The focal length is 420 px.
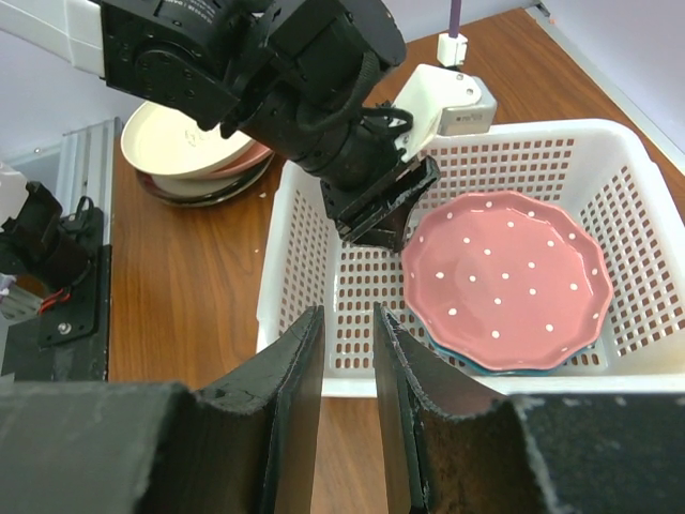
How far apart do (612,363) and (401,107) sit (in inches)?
11.76

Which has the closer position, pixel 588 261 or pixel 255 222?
pixel 588 261

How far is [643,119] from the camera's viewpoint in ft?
1.769

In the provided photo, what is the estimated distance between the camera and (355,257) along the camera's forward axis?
1.606 feet

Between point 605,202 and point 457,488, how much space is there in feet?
1.460

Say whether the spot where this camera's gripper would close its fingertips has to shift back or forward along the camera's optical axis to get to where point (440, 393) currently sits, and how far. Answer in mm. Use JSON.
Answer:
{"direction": "back", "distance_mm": 77}

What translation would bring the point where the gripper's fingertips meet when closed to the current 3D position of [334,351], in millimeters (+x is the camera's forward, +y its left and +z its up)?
(288, 16, -73)

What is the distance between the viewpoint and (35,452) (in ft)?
0.103

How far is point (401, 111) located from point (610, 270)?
26.1 centimetres

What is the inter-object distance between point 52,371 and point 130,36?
419 mm

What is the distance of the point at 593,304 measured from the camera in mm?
388

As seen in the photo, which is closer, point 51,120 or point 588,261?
point 588,261

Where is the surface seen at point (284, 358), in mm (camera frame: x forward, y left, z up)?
(95, 15, -21)

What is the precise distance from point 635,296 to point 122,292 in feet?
1.839

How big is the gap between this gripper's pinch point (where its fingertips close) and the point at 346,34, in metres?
0.163

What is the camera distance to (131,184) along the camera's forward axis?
2.033 ft

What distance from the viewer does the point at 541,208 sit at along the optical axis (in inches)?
17.30

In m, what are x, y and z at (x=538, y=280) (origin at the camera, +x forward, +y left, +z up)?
(0.411, -0.184, -0.016)

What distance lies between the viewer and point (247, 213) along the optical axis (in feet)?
1.827

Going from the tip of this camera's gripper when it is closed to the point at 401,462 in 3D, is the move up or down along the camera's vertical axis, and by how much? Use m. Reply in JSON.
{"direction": "down", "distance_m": 0.018}

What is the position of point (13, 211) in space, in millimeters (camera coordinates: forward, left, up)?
(419, 340, 52)

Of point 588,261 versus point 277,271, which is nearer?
point 277,271

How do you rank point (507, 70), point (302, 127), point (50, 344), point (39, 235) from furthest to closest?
point (507, 70), point (50, 344), point (39, 235), point (302, 127)

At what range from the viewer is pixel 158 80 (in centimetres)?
24.0

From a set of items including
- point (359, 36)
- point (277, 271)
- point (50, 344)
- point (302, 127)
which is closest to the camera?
point (359, 36)

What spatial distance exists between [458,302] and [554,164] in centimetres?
18.1

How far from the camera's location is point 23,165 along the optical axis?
0.674 metres
